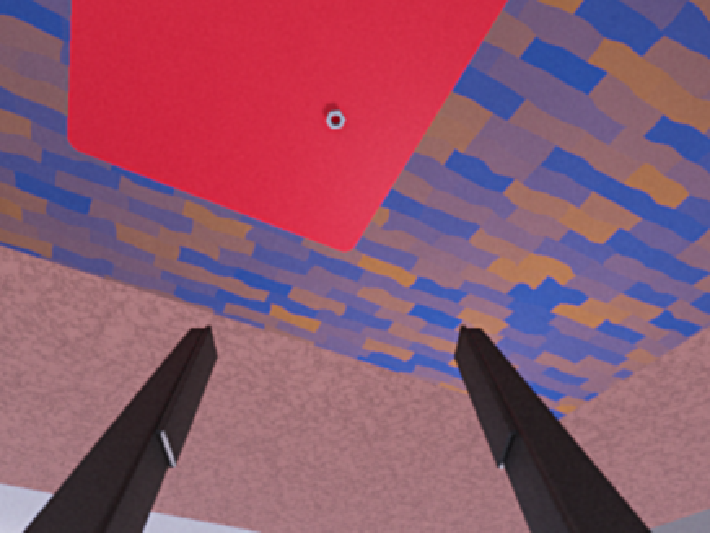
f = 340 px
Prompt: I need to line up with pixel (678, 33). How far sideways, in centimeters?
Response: right by 30 cm

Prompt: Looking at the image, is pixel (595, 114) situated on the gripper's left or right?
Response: right

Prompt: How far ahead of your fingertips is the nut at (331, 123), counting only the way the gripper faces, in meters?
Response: 0.26 m

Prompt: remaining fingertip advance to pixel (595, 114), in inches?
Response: 10 in

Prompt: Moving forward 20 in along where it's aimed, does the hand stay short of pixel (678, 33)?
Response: nope

